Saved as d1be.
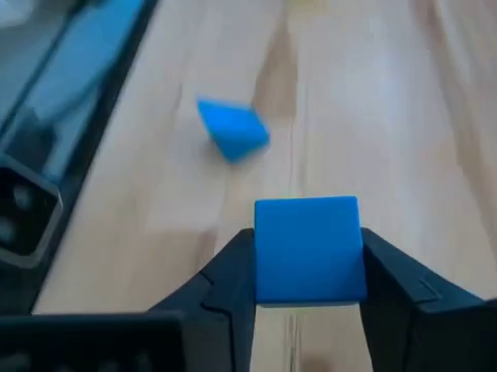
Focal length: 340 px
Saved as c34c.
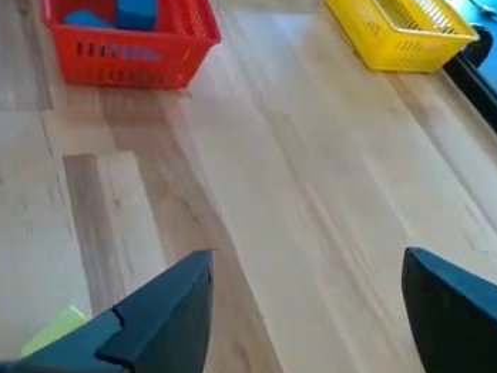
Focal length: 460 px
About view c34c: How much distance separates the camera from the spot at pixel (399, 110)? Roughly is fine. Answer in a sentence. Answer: In camera coordinates, the spot at pixel (399, 110) has a depth of 0.44 m.
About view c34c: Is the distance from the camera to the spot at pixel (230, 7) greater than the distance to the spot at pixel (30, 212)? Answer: Yes
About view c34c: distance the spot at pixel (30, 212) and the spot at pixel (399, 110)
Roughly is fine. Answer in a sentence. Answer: distance from the spot at pixel (30, 212) to the spot at pixel (399, 110) is roughly 0.33 m
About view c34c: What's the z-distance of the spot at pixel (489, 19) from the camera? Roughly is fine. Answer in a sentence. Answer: Looking through the camera, the spot at pixel (489, 19) is about 2.90 m away.
